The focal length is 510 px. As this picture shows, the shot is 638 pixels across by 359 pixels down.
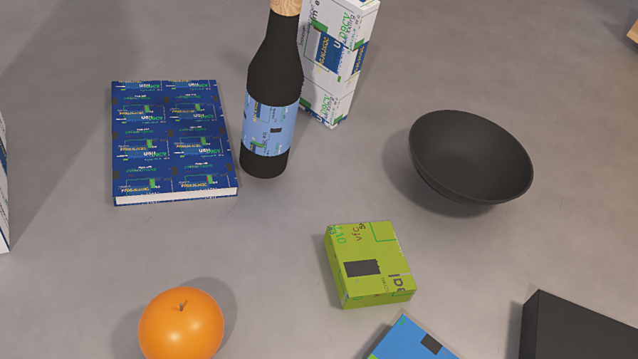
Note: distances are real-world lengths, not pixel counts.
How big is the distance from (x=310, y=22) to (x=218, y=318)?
380 millimetres

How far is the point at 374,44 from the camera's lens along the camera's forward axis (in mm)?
880

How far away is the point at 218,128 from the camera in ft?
2.125

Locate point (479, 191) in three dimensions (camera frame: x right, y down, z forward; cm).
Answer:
(21.2, 1.6, 67.6)

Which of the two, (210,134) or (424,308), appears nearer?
(424,308)

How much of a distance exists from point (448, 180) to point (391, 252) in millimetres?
175

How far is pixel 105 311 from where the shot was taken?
0.481m

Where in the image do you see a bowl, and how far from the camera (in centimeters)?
(470, 158), 71.7 centimeters

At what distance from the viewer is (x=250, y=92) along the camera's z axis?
21.51 inches

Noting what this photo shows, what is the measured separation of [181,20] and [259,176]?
0.354 metres

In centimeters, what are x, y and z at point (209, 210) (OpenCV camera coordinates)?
(-12.4, 3.5, 58.1)

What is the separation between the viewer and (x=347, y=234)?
0.559 meters

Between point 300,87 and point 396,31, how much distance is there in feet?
1.451

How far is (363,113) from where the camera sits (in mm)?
748

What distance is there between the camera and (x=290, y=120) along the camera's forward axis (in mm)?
571

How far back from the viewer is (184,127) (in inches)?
25.14

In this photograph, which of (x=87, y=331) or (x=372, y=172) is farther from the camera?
(x=372, y=172)

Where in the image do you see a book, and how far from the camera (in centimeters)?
(169,142), 61.6 centimeters

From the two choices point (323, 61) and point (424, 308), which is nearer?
point (424, 308)

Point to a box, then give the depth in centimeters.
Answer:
(332, 54), 64.1 centimeters
